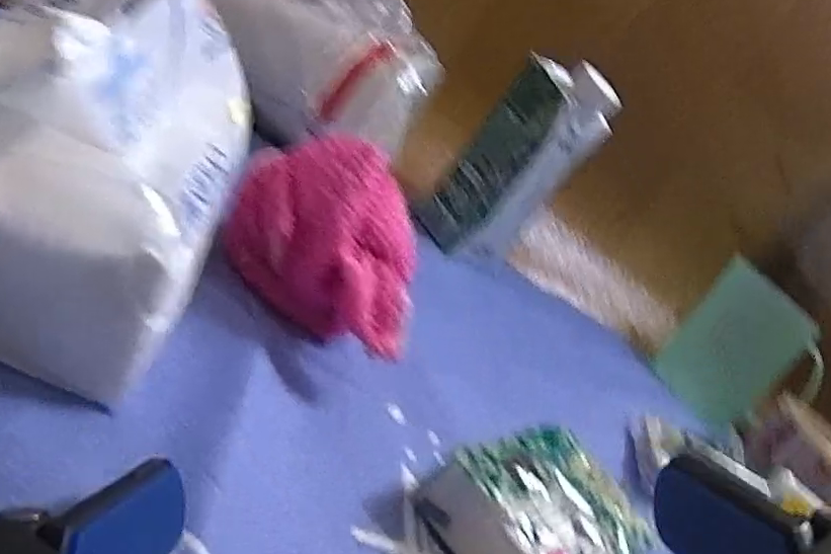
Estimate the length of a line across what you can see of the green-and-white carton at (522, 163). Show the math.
Real size ~ 5.5 cm
Opposite edges: (480, 128), (555, 190)
Size in pixels = sqrt((555 - 480)**2 + (190 - 128)**2) = 97 px
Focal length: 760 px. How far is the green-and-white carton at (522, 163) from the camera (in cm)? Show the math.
Depth = focal length * real size / size in pixels = 760 * 5.5 / 97 = 43.1 cm
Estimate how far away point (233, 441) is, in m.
0.18
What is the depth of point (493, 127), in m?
0.42
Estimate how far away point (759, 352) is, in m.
0.47
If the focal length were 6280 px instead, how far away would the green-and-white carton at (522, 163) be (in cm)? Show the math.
Depth = focal length * real size / size in pixels = 6280 * 5.5 / 97 = 356.1 cm
